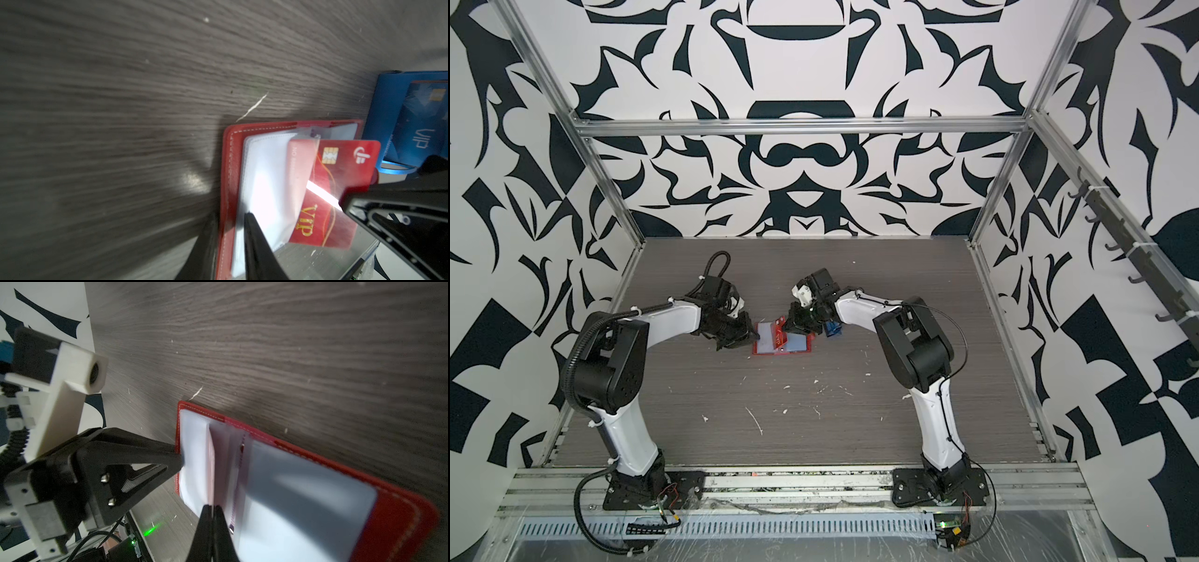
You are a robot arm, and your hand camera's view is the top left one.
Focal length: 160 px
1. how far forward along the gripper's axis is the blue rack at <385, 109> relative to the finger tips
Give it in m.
0.098
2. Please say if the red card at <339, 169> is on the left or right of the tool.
right
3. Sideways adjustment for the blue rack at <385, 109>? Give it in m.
right 0.172
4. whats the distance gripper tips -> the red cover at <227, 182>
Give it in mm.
28
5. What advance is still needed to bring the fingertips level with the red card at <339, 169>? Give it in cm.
1.6
